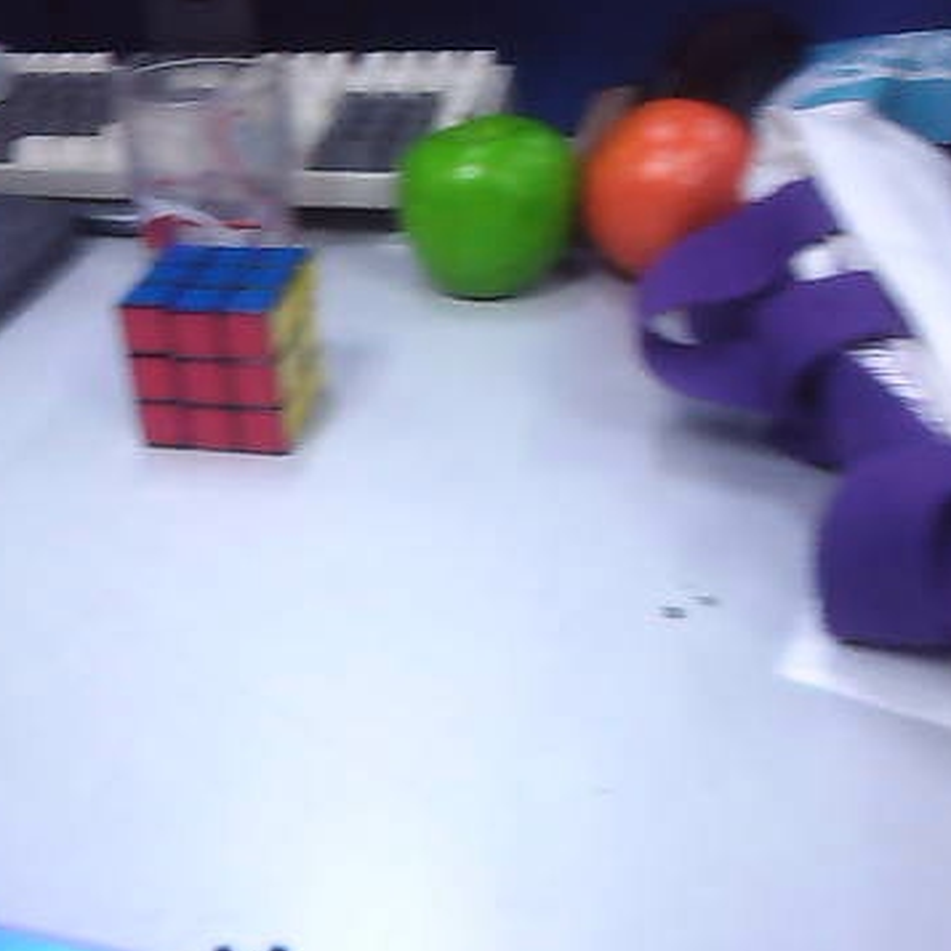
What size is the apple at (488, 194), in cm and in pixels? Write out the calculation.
Physical size ~ 7.7 cm
Opposite edges: (488, 115), (488, 297)
Apparent size = 297 - 115 = 182 px
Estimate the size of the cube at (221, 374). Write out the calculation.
Physical size ~ 7.4 cm
Opposite edges: (221, 249), (221, 448)
Apparent size = 448 - 249 = 199 px
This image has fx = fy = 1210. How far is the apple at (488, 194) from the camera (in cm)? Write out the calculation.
Distance = focal length * physical size / apparent size = 1210 * 7.7 / 182 = 51.2 cm
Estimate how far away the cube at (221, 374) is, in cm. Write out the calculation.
Distance = focal length * physical size / apparent size = 1210 * 7.4 / 199 = 45.0 cm
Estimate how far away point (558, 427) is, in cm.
44.3
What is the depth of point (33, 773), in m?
0.310
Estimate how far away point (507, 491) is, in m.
0.408
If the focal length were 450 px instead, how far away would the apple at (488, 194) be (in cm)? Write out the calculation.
Distance = focal length * physical size / apparent size = 450 * 7.7 / 182 = 19.0 cm
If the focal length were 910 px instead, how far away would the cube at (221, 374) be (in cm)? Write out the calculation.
Distance = focal length * physical size / apparent size = 910 * 7.4 / 199 = 33.8 cm
